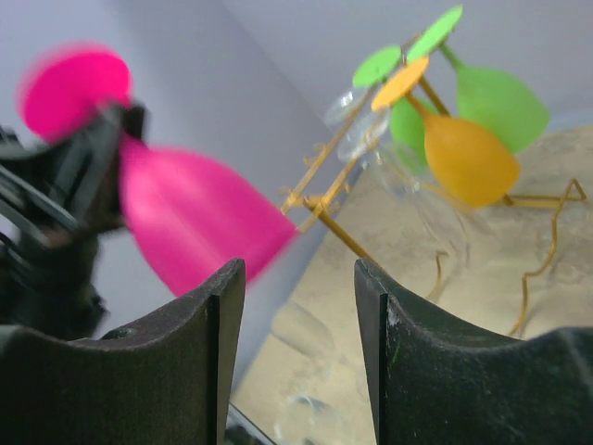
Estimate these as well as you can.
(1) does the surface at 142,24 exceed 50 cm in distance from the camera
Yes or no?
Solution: yes
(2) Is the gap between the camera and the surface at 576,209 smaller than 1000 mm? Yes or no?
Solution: yes
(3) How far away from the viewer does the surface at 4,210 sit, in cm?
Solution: ~24.1 cm
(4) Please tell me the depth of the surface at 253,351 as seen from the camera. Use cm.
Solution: ~88.4 cm
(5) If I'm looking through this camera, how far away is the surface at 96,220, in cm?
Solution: ~24.0 cm
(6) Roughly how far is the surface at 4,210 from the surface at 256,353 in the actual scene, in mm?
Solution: ~719 mm
